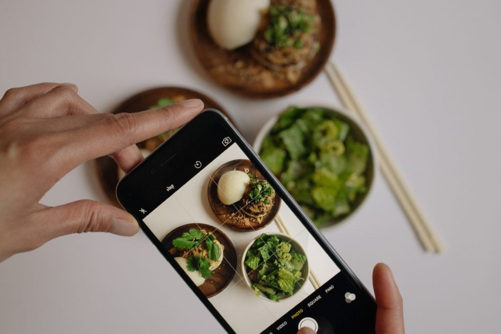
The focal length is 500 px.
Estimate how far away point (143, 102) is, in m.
0.489
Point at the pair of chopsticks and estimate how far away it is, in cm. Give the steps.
Location: (387, 165)
Opposite edges: (330, 63), (438, 252)
Apparent size = sqrt((438 - 330)^2 + (252 - 63)^2) = 218 px
True size ≈ 23.0 cm
Distance = focal length * true size / apparent size = 500 * 23.0 / 218 = 52.8 cm
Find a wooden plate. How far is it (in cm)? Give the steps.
Location: (137, 106)
Opposite edges: (99, 179), (181, 87)
Apparent size = sqrt((181 - 99)^2 + (179 - 87)^2) = 123 px
True size ≈ 11.9 cm
Distance = focal length * true size / apparent size = 500 * 11.9 / 123 = 48.4 cm
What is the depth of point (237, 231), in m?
0.362
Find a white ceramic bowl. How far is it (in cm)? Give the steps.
Location: (356, 136)
Opposite edges: (277, 115), (374, 178)
Apparent size = sqrt((374 - 277)^2 + (178 - 115)^2) = 116 px
True size ≈ 11.2 cm
Distance = focal length * true size / apparent size = 500 * 11.2 / 116 = 48.3 cm
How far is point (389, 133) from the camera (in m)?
0.540
